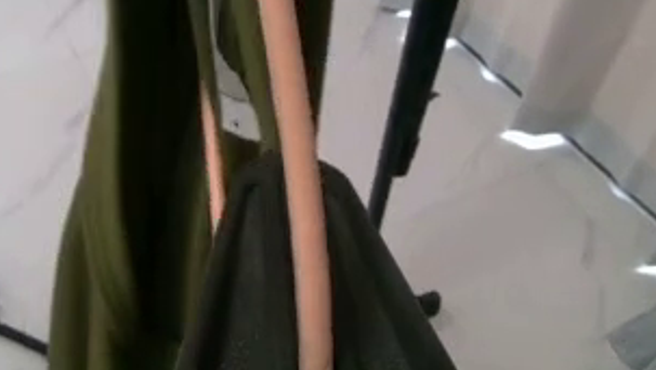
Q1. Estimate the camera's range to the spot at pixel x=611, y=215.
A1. 1.5 m.

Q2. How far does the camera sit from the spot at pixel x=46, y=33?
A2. 1.7 m.

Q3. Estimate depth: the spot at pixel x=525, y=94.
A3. 1.6 m.

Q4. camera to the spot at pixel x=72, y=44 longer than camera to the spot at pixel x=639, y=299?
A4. Yes.

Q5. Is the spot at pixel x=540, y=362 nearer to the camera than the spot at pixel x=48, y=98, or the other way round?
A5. The spot at pixel x=540, y=362.

